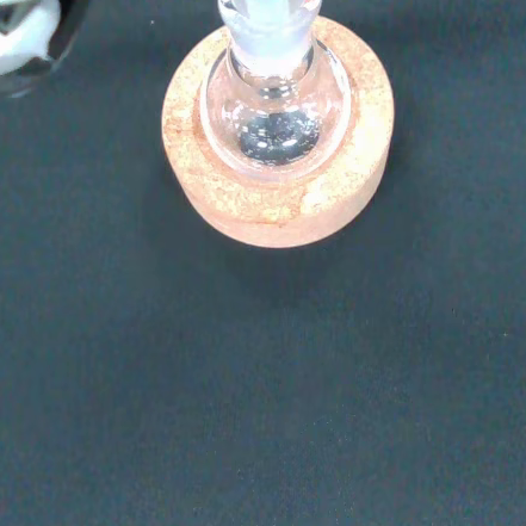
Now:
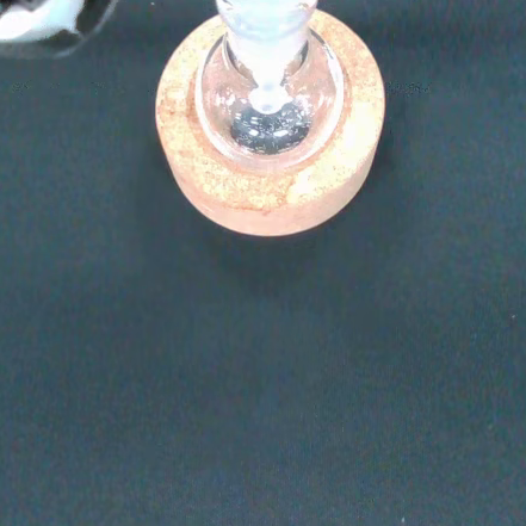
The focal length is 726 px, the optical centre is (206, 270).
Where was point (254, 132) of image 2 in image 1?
[263, 144]
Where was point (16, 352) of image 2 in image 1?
[39, 382]
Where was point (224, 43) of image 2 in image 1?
[228, 55]
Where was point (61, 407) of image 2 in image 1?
[88, 434]
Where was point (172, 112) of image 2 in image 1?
[178, 131]
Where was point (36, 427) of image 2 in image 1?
[65, 457]
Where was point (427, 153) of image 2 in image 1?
[441, 151]
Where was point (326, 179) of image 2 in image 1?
[339, 187]
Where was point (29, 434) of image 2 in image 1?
[58, 464]
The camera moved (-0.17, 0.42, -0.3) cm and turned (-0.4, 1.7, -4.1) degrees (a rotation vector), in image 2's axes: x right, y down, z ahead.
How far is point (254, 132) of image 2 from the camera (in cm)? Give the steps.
In image 1: (263, 144)
Lens distortion: small
Without the rotation = (263, 144) rotated by (0.4, -1.7, 4.1) degrees = (250, 143)
Disparity in y = 143 - 132 = 11 px
Pixels from centre = 143 - 270 = -127 px
Depth = (focal length · move down - pixels from centre · move ahead) / disparity = (726 · 0.42 - (-127) · (-0.3)) / 11 = (304.92 - 38.1) / 11 = 266.82 / 11 = 24.3 cm
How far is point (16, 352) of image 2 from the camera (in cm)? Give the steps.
In image 1: (39, 382)
Lens distortion: small
Without the rotation = (39, 382) rotated by (0.4, -1.7, 4.1) degrees = (9, 365)
Disparity in y = 365 - 352 = 13 px
Pixels from centre = 365 - 270 = 95 px
Depth = (focal length · move down - pixels from centre · move ahead) / disparity = (726 · 0.42 - 95 · (-0.3)) / 13 = (304.92 - (-28.5)) / 13 = 333.42 / 13 = 25.6 cm
